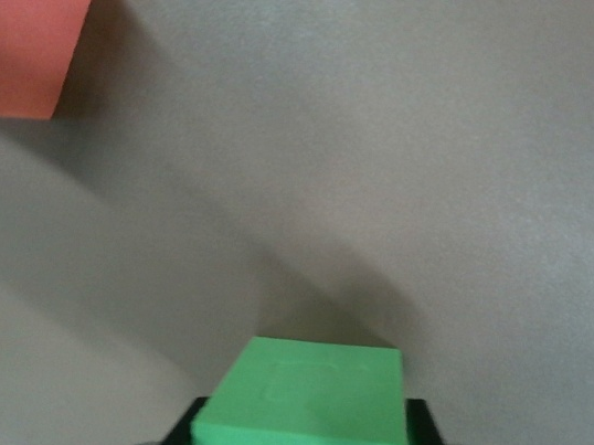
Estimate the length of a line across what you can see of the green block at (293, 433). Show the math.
Physical size ≈ 5.9 cm
Edge pixels: (192, 433), (404, 433)
Size in the image = 404 - 192 = 212 px
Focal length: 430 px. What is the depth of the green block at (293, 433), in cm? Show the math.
Distance from the camera = focal length · physical size / size in the image = 430 · 5.9 / 212 = 12.0 cm
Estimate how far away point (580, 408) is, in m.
0.171
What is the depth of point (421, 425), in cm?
13.6
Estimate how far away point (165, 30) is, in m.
0.151
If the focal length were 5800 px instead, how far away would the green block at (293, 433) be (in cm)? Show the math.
Distance from the camera = focal length · physical size / size in the image = 5800 · 5.9 / 212 = 161.4 cm
